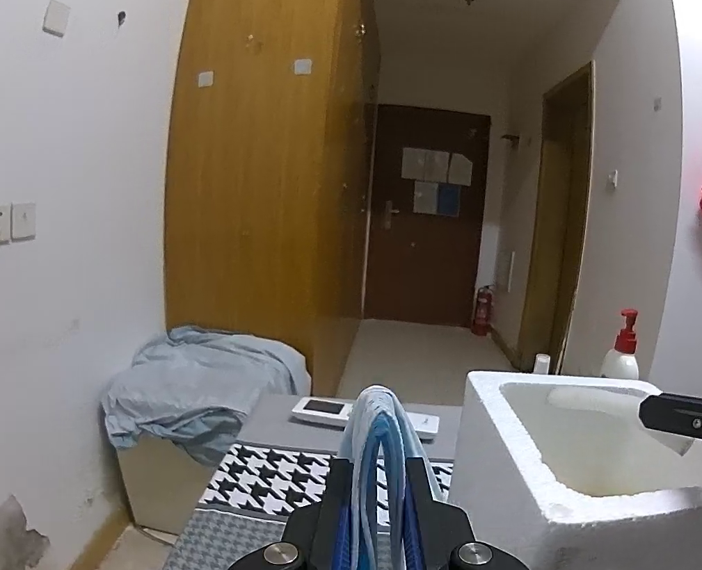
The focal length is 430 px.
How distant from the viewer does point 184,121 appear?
143.2 cm

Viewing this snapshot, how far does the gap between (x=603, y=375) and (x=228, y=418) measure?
2.962ft

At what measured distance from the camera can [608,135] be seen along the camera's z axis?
175.3cm

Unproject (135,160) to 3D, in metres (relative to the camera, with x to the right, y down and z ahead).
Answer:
(-0.708, -0.438, 1.256)

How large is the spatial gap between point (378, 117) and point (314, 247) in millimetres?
2755

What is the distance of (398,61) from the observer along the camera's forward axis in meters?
3.681

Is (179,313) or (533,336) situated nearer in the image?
(179,313)

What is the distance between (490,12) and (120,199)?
8.900 ft

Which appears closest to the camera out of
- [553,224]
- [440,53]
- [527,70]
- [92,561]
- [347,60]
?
[92,561]

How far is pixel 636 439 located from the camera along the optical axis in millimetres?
275

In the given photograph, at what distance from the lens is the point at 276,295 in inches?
59.62

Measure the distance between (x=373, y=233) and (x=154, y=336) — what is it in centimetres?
273.6

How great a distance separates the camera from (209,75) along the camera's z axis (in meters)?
1.396

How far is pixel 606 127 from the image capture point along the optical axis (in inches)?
70.06

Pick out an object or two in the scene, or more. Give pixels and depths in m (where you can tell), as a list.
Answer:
- houndstooth cloth [261, 473]: 0.420 m
- blue mask [372, 489]

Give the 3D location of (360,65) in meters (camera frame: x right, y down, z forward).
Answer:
(0.038, -1.257, 2.212)

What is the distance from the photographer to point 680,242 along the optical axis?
1.212 m

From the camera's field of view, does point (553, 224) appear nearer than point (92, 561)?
No
